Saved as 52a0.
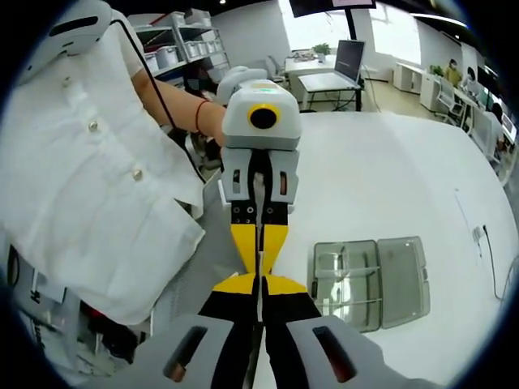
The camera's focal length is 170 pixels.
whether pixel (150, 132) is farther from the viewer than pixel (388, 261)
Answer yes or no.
No
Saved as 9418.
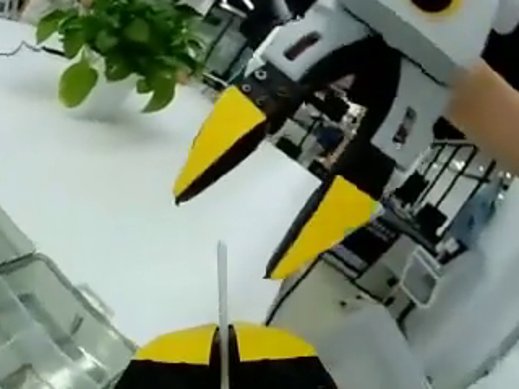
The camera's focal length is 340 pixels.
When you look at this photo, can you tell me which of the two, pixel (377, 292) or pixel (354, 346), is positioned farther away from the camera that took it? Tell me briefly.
Pixel (377, 292), by depth.
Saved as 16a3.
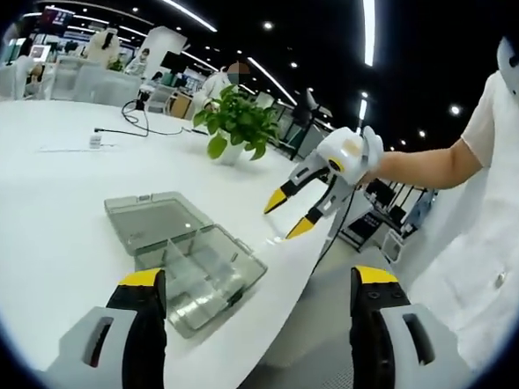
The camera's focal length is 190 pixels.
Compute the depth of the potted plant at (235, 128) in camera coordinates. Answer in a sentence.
I'd estimate 66.7 centimeters.
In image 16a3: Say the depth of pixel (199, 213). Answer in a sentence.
Its depth is about 33.2 centimeters.
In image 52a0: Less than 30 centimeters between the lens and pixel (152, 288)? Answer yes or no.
Yes
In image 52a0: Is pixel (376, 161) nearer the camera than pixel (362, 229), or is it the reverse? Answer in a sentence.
Pixel (362, 229) sits closer.
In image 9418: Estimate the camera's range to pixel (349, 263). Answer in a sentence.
That's 312.6 centimeters.
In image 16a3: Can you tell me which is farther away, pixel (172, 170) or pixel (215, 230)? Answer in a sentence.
Pixel (172, 170) is farther.
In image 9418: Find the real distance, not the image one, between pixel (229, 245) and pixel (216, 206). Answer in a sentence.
The distance is about 12.7 centimeters.
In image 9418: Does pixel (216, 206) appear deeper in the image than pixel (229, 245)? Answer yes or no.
Yes
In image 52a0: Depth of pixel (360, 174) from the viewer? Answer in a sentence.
I'd estimate 40.4 centimeters.
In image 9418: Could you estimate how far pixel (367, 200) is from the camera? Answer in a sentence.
I'd say 13.1 centimeters.
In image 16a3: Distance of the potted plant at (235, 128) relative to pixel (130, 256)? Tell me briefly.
Somewhere around 57.8 centimeters.
